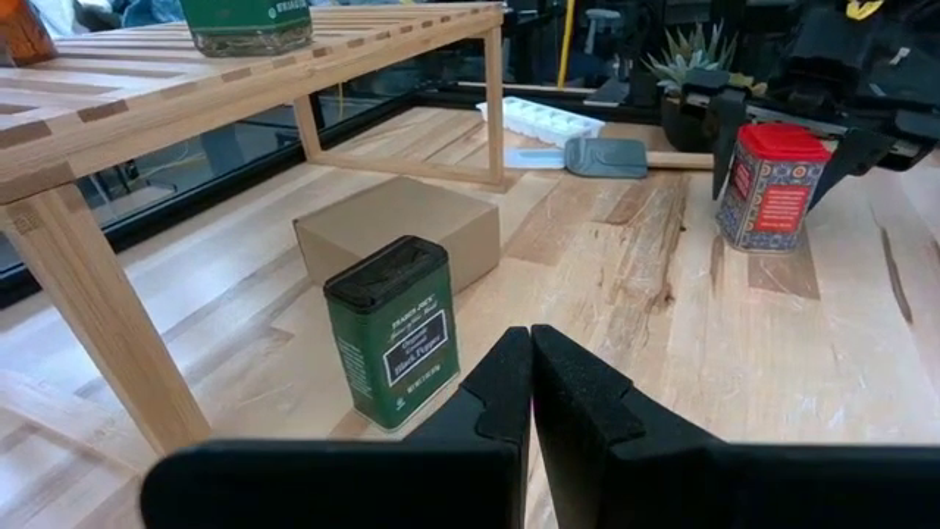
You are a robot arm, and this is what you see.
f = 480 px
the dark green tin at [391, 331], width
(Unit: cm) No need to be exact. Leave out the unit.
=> 6
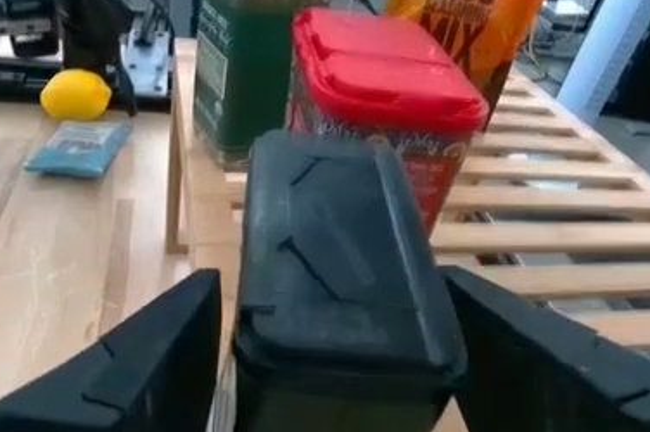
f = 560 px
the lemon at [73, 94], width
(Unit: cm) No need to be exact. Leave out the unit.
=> 7
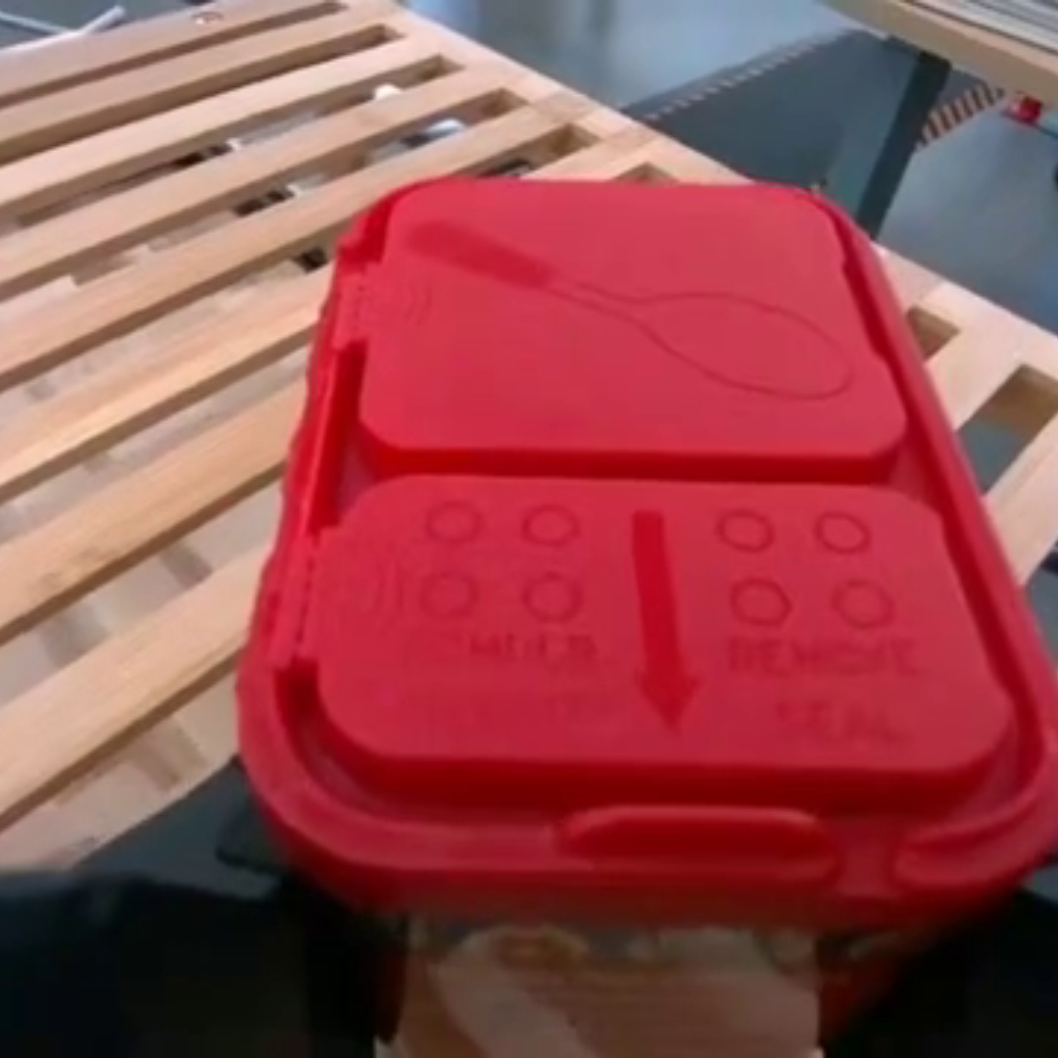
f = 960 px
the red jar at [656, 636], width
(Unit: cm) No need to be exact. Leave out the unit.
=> 5
